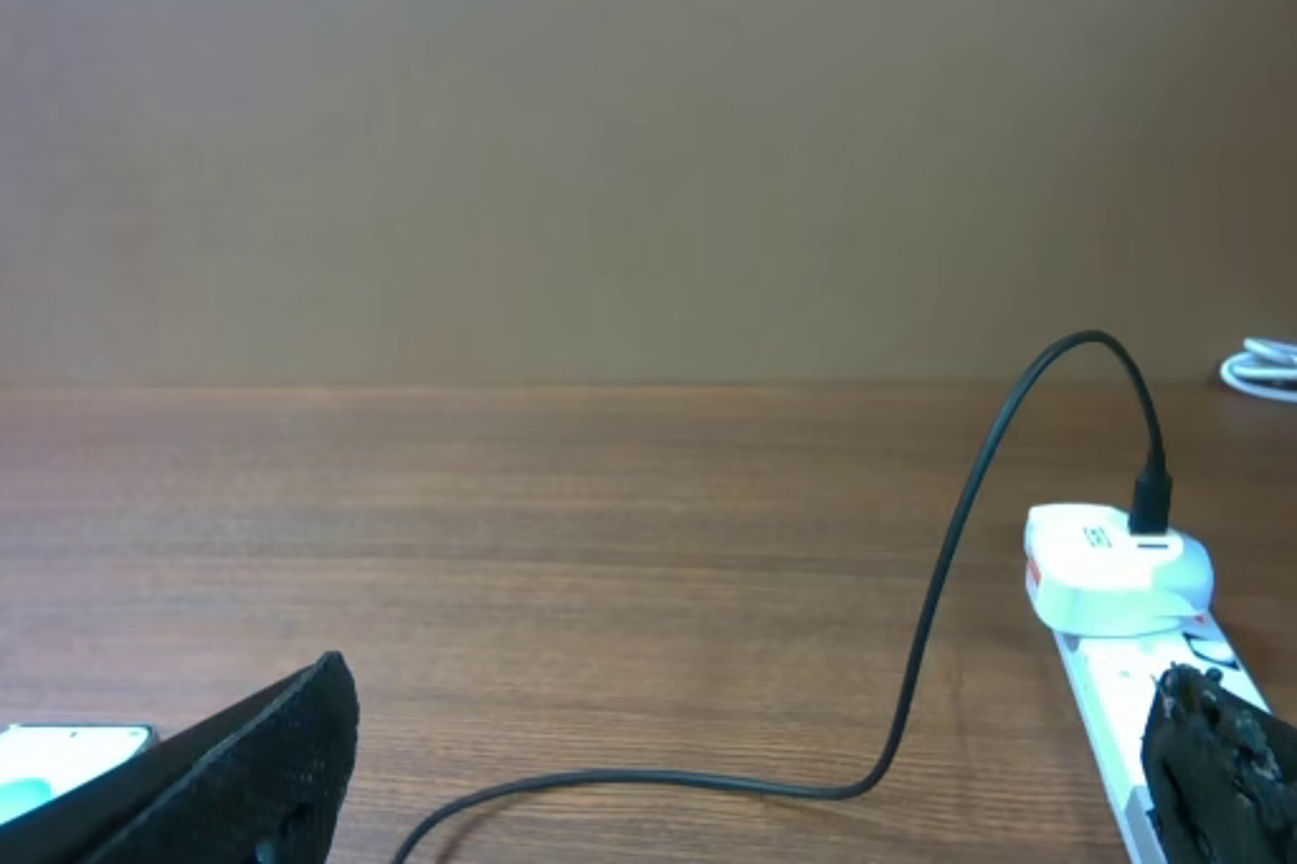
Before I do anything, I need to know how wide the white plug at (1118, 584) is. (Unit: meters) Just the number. 0.070
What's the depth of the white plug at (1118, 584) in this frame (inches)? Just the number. 12.5
